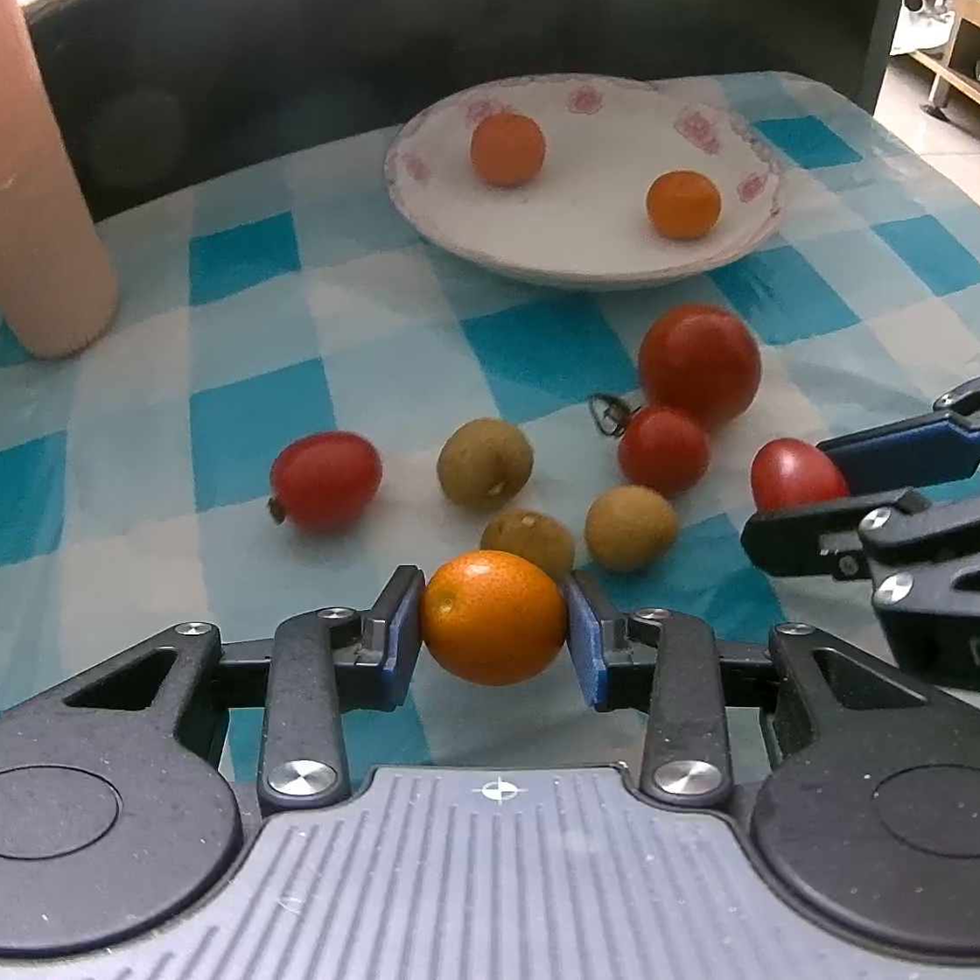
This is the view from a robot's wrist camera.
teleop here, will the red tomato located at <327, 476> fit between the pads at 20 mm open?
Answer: No.
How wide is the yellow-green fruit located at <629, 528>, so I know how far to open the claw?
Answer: 26 mm.
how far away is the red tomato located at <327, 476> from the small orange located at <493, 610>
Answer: 78 mm.
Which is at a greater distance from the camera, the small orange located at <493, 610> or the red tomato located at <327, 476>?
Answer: The red tomato.
